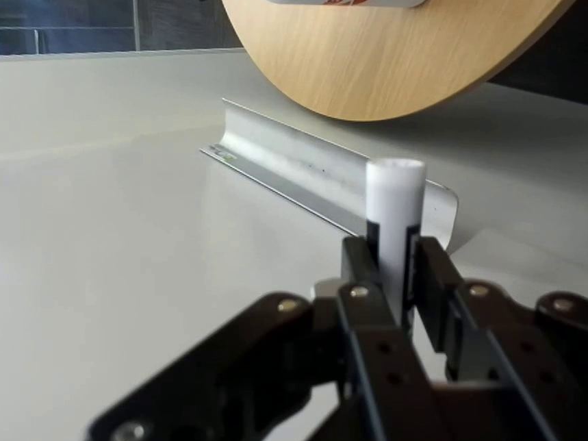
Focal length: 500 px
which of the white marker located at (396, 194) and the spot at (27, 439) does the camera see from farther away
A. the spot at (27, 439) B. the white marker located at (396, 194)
A

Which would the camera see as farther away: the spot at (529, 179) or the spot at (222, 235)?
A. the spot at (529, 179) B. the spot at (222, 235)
A

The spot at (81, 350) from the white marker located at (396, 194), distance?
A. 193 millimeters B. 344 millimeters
A

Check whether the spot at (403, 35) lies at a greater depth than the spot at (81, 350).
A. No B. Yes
B

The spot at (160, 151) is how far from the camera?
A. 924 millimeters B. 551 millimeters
B

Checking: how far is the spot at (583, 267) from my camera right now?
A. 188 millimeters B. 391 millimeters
B

